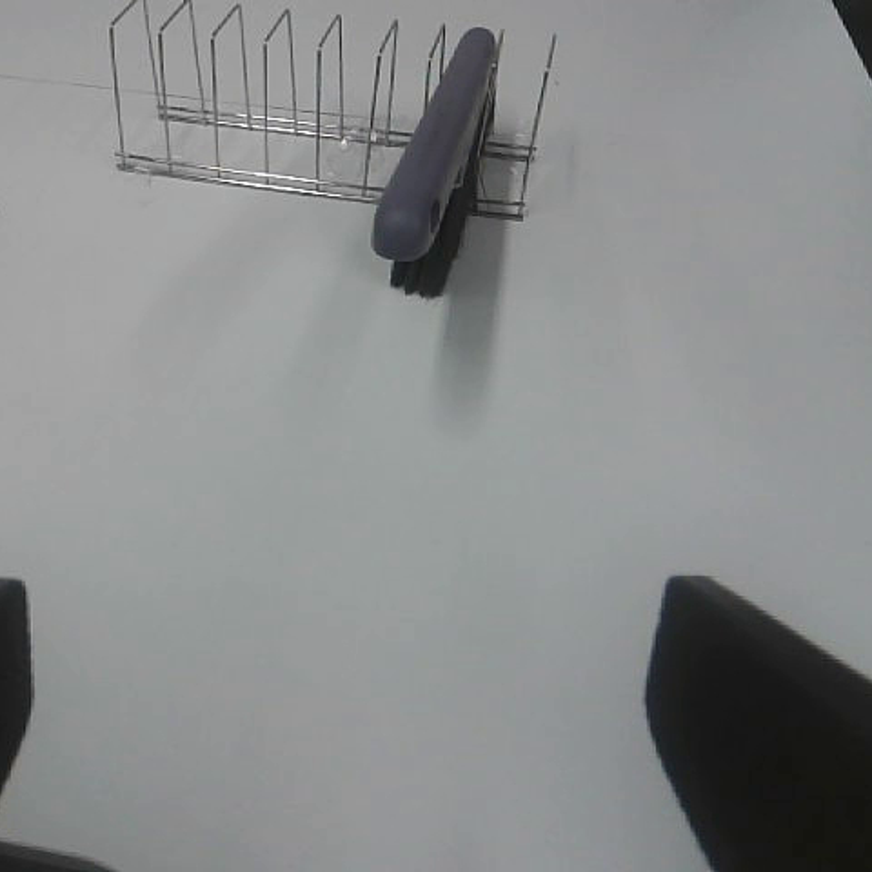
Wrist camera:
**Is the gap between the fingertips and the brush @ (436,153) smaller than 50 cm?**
Yes

